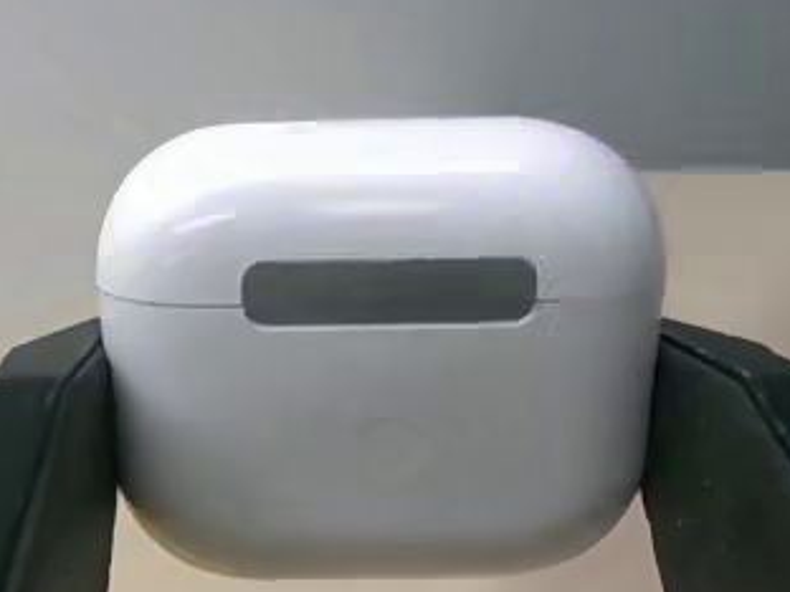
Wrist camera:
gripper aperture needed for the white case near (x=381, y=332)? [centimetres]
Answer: I'd estimate 4.7 cm.
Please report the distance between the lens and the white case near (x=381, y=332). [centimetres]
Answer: About 8.3 cm.
